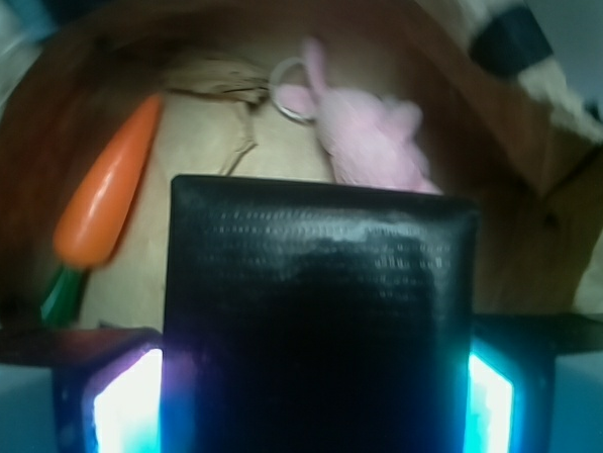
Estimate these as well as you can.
Does pixel (x=66, y=128) lie farther from the camera than pixel (x=541, y=106)? Return a boolean.
true
From this vantage point, how far off is pixel (x=73, y=234)? No need to be exact. Write numbers in words.
sixteen centimetres
Depth of pixel (x=466, y=23) from the viewer? No need to be exact. Write numbers in words.
nine centimetres
As seen in the photo, which lies farther from the camera: pixel (x=504, y=36) or pixel (x=114, y=310)?
pixel (x=114, y=310)
